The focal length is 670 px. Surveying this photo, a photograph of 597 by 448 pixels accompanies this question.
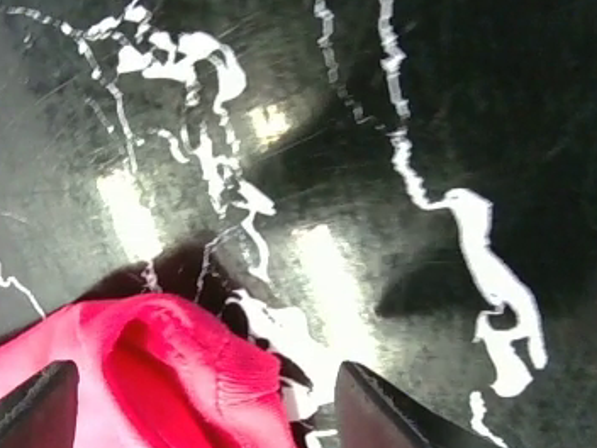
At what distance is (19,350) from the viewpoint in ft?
0.631

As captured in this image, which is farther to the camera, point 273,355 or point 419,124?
point 273,355

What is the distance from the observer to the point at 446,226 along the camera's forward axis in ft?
0.480

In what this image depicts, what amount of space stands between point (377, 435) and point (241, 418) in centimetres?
7.1

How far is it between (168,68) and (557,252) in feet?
0.300

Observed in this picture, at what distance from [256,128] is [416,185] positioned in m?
0.037

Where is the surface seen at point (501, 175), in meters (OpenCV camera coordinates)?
(0.039, -0.009, 0.138)

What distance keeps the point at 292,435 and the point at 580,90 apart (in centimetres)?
11.4

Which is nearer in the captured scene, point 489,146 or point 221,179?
point 489,146

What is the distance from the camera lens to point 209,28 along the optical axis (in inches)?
5.69

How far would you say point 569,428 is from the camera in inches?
6.19

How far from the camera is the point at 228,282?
0.171 metres

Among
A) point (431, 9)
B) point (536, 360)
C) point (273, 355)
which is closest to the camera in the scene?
point (431, 9)

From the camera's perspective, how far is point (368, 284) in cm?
15.8

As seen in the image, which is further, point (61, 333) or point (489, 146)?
point (61, 333)

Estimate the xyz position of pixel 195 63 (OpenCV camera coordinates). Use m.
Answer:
(-0.023, -0.035, 0.149)

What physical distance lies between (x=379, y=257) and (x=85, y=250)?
8.3cm

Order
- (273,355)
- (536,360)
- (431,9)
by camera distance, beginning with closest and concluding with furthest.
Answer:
(431,9) → (536,360) → (273,355)

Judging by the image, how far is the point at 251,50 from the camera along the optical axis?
143 millimetres

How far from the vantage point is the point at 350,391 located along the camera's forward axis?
13.6 cm

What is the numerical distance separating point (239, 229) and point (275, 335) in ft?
0.101

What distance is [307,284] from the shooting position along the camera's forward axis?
0.537ft

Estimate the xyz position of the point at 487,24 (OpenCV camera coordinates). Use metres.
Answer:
(0.033, -0.035, 0.128)
